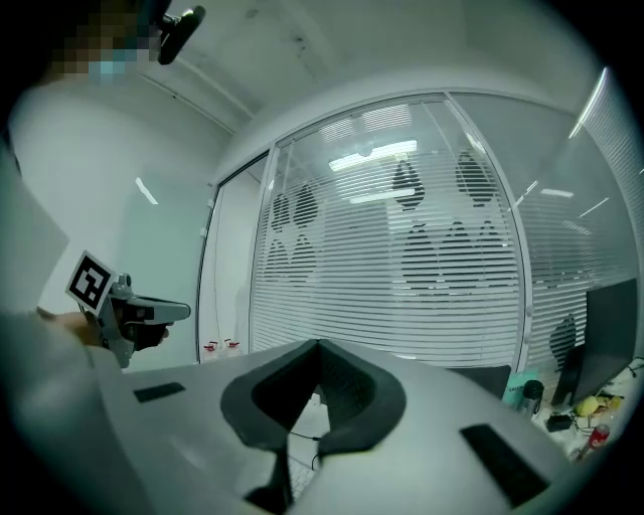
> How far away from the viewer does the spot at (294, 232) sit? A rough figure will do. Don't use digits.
Eighty centimetres.
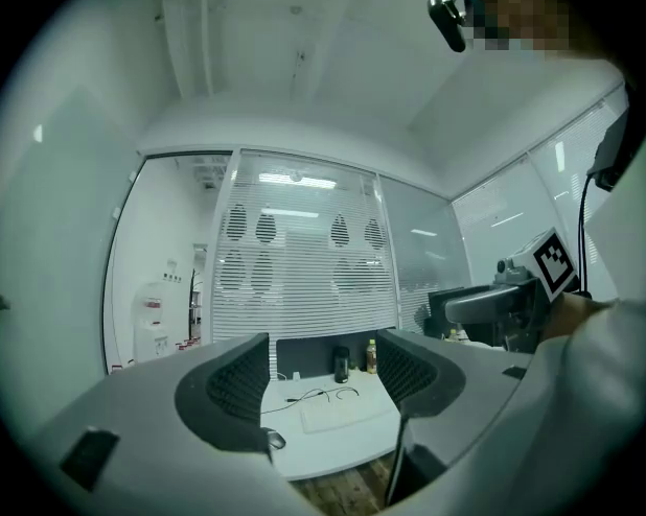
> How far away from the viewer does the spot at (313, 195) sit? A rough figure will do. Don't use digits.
One hundred sixteen centimetres.
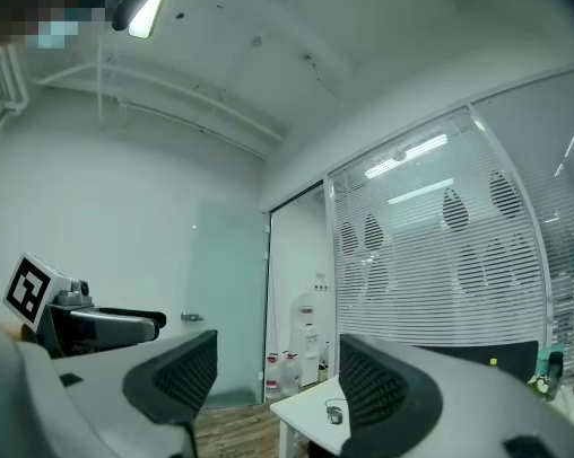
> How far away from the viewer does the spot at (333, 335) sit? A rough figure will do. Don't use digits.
One hundred three centimetres.
